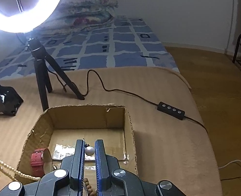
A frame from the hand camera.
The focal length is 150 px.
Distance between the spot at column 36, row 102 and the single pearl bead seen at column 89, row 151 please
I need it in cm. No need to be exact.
roughly 34 cm

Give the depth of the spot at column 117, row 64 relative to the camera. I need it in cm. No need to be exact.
The depth is 55 cm.

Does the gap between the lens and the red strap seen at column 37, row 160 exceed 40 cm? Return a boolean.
false

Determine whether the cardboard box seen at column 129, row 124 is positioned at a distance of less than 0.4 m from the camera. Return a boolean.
true

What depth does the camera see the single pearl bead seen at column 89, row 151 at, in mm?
Maybe 119 mm.

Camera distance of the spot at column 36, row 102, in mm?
It's 382 mm away.

